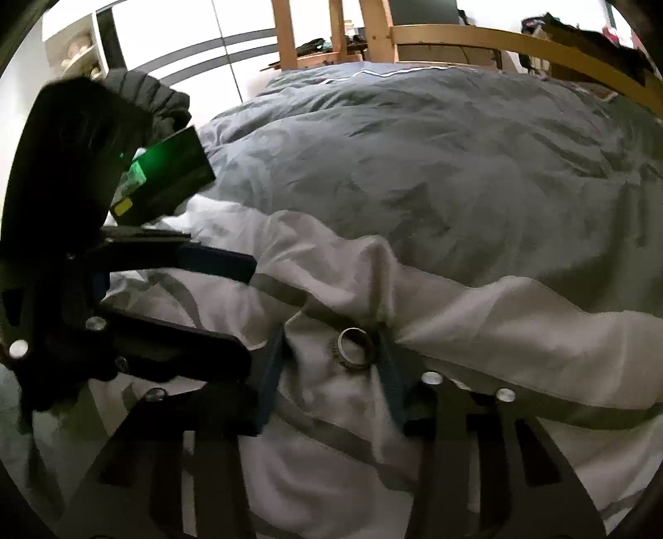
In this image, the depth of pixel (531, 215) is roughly 0.109 metres.
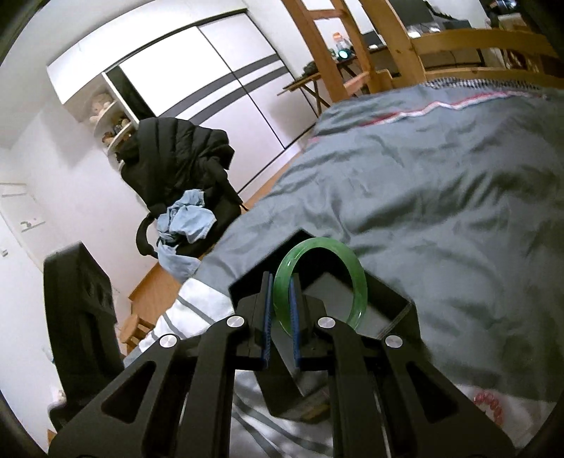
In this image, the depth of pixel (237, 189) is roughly 2.073 metres.
